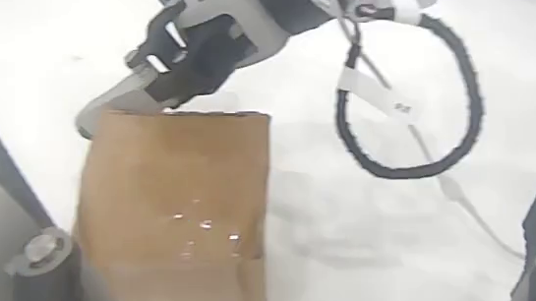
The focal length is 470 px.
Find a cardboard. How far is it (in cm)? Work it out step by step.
Position in the image: (174, 191)
Opposite edges: (77, 225), (262, 228)
Apparent size = sqrt((262 - 77)^2 + (228 - 225)^2) = 185 px
True size: about 7.2 cm
Depth = focal length * true size / apparent size = 470 * 7.2 / 185 = 18.3 cm
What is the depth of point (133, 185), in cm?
19.2
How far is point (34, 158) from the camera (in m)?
0.305
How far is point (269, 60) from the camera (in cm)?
40.7
